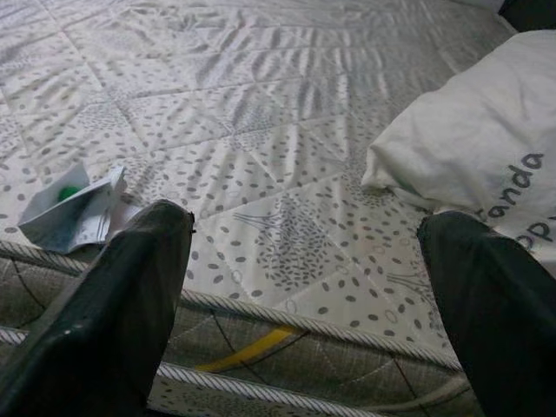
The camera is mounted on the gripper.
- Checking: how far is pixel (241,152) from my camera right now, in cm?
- 39.3 centimetres
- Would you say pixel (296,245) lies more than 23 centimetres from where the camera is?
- yes
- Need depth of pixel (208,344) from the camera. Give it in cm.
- 26.3 centimetres
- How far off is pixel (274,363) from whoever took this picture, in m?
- 0.268 metres
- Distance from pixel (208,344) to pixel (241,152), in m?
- 0.208 metres
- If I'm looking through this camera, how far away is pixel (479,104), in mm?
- 351 millimetres
